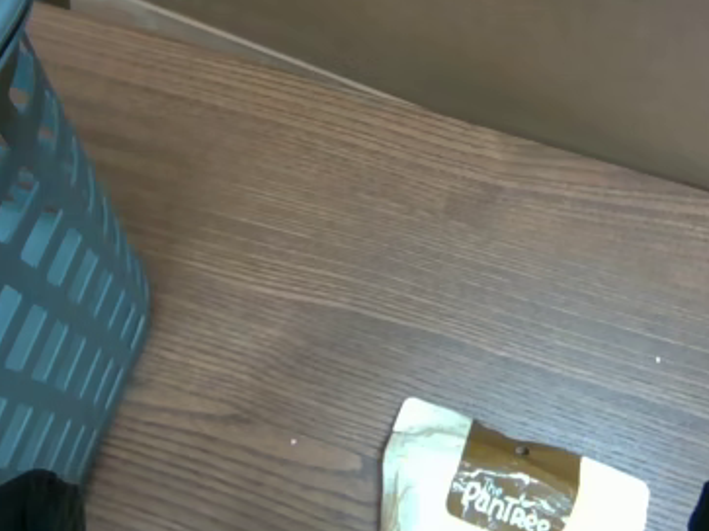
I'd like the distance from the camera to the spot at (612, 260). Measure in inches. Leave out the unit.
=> 17.1
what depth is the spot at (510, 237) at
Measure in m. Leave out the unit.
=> 0.442
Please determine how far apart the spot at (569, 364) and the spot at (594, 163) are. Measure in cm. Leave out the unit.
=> 15.6
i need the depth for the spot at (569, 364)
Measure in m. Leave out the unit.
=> 0.406
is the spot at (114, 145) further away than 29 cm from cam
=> yes
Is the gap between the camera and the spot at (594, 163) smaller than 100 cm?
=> yes
